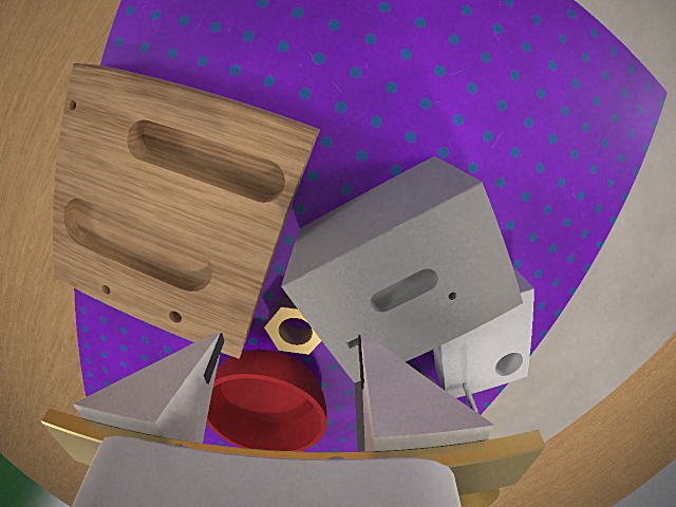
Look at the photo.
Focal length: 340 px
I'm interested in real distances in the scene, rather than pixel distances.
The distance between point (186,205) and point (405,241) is 127 mm.
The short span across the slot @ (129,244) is 35 mm.
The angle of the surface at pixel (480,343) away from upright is 90 degrees.
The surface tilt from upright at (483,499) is 8 degrees.
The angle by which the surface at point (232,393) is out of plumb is 90 degrees.
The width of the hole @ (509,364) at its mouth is 24 mm.
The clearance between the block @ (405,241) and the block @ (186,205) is 10 mm.
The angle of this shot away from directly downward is 24 degrees.
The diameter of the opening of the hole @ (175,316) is 10 mm.
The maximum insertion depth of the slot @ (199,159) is 19 mm.
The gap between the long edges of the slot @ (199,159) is 24 mm.
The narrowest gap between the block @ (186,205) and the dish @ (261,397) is 9 mm.
